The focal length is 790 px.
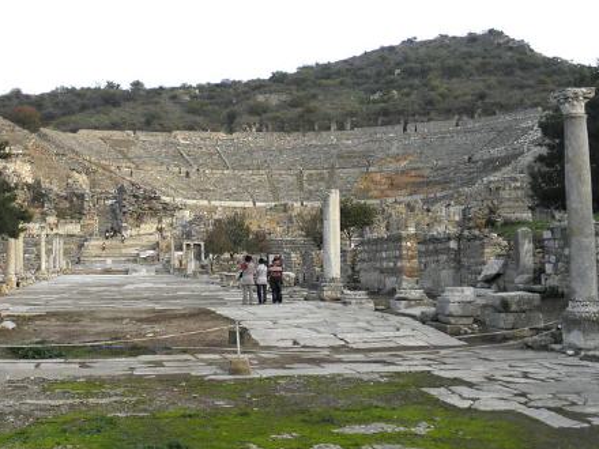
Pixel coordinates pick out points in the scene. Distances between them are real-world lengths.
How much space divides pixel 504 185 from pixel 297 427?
38.4 metres

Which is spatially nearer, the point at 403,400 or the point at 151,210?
the point at 403,400

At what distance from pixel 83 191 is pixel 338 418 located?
2708 inches

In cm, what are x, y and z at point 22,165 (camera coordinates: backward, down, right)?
(-6993, -537, -2518)

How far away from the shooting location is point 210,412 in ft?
21.3

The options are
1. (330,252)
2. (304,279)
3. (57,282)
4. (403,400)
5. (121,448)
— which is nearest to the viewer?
(121,448)

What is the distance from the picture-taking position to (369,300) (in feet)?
63.6

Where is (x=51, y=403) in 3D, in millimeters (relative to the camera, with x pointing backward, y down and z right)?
(-6961, 1602, -2222)

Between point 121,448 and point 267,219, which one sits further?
point 267,219

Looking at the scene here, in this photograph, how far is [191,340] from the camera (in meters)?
12.3

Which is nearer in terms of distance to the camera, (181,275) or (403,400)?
(403,400)

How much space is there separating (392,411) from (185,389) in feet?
7.18

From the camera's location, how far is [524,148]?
6757 cm

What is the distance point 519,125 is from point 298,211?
85.3 feet

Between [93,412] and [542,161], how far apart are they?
102ft

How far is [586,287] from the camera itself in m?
11.1

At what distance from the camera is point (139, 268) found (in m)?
52.1

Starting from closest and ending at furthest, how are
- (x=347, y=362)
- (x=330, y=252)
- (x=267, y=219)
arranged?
1. (x=347, y=362)
2. (x=330, y=252)
3. (x=267, y=219)

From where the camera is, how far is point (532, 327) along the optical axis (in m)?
12.7

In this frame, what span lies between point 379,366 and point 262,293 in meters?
10.5

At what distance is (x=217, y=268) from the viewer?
44.0 m

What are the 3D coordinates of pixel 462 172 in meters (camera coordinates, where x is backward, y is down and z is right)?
(-71.11, -4.71, 14.52)

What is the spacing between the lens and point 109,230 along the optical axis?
225 ft
